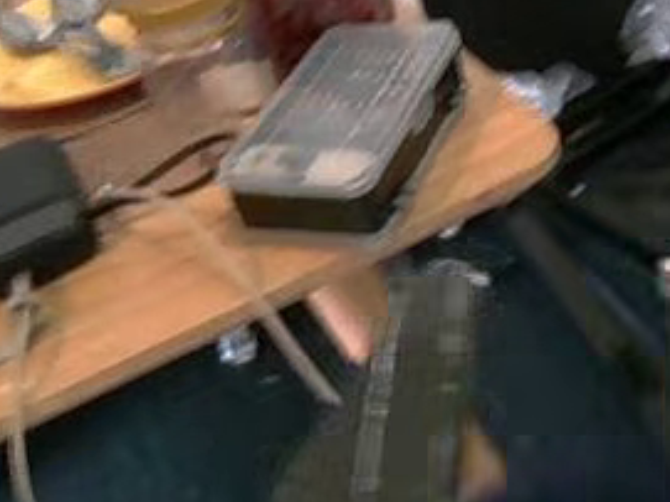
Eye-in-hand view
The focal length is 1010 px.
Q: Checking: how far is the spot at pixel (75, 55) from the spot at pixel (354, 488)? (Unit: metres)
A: 0.725 m
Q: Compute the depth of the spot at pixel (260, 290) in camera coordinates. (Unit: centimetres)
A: 53.8 cm
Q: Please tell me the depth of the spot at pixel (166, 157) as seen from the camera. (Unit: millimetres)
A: 651 mm
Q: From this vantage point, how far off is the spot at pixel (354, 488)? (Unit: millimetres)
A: 73 mm
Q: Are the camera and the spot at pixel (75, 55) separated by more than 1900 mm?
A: no
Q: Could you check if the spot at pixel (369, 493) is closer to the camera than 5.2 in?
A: yes
